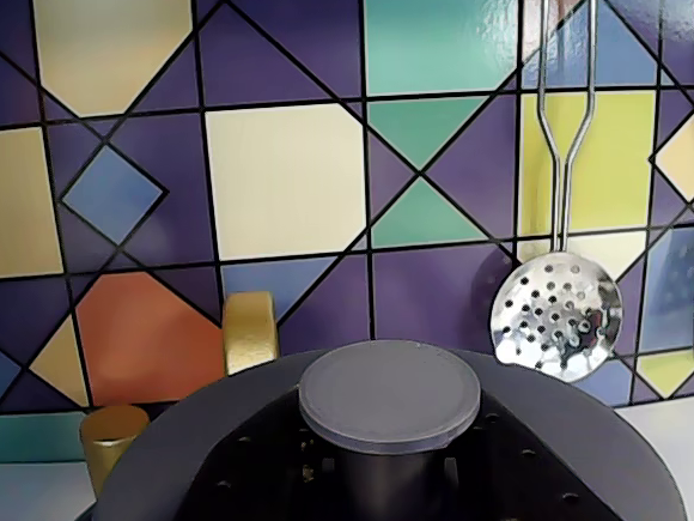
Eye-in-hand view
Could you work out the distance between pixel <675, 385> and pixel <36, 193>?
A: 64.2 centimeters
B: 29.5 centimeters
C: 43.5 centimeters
B
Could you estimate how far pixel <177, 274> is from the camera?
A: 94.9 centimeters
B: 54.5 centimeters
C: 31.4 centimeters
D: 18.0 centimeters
C
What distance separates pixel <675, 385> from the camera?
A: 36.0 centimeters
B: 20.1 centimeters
A
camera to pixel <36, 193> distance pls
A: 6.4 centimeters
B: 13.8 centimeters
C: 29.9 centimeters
C
